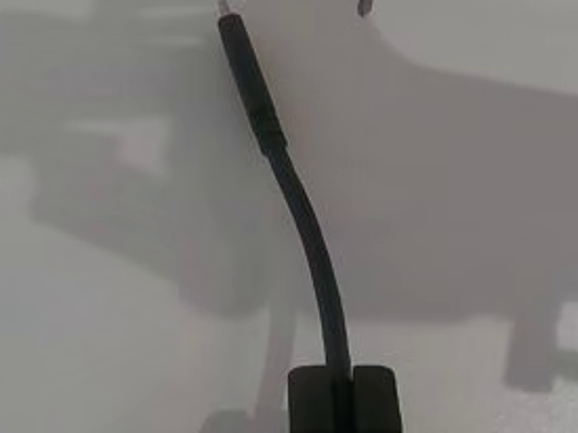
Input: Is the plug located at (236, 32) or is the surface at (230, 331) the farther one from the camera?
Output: The plug located at (236, 32)
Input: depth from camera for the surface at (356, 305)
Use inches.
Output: Roughly 7.5 in
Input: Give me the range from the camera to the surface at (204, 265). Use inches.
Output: Roughly 7.5 in
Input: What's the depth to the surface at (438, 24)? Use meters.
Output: Roughly 0.228 m
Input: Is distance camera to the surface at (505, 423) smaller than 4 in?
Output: No
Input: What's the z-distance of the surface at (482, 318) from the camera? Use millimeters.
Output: Roughly 192 mm
